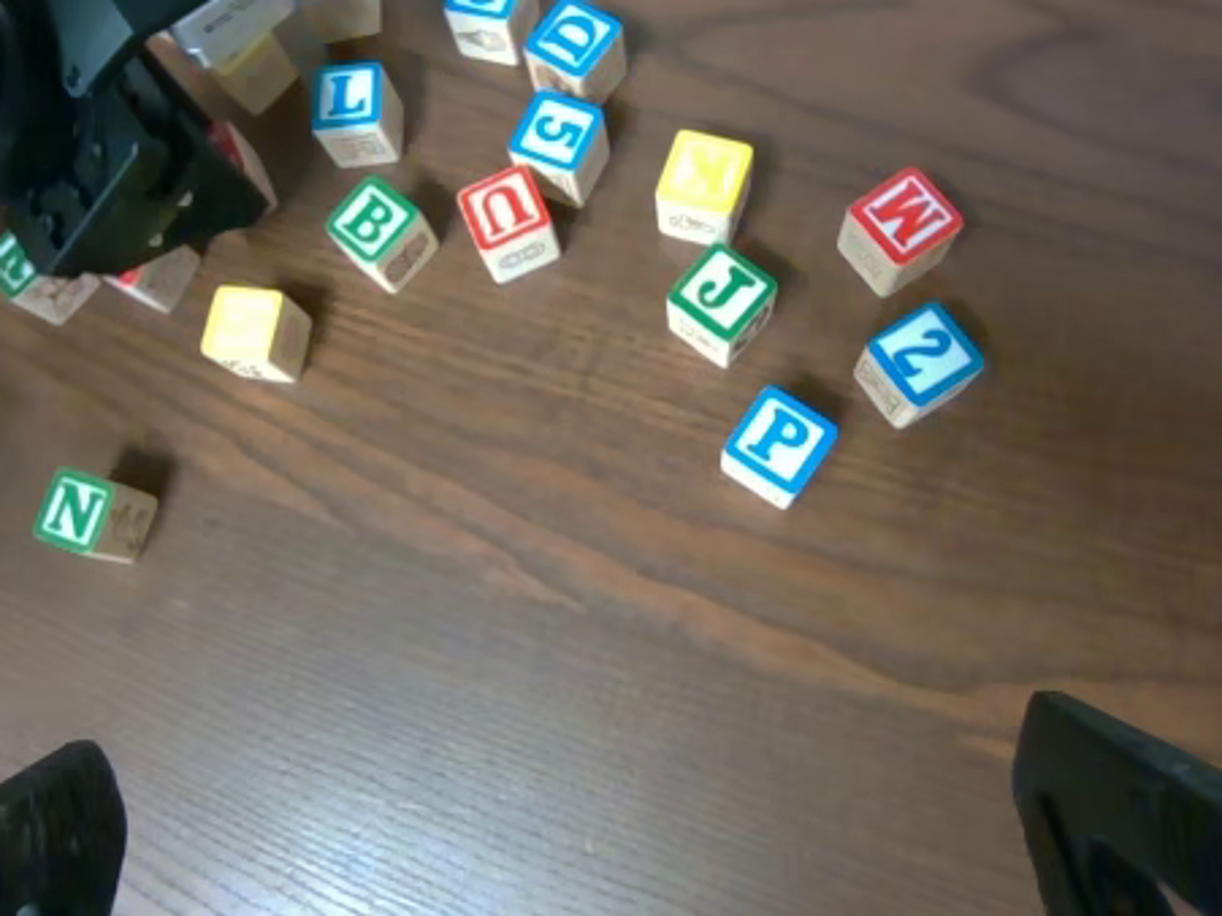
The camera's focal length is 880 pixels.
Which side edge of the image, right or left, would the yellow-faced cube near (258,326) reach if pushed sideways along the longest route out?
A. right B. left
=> A. right
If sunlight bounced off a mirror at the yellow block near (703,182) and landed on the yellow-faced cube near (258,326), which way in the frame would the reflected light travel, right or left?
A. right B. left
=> B. left
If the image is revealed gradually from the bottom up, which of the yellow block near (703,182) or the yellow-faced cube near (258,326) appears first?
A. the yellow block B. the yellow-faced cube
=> B. the yellow-faced cube
